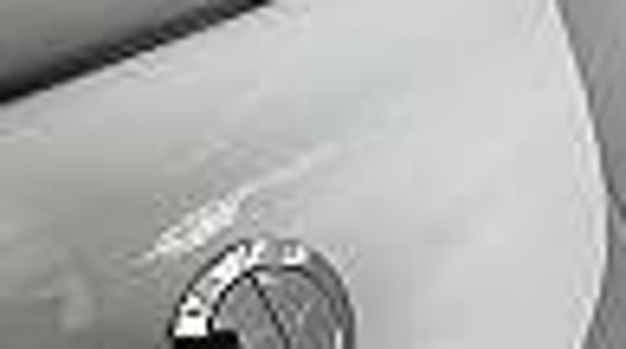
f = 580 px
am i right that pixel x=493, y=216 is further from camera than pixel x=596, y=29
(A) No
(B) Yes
(A) No
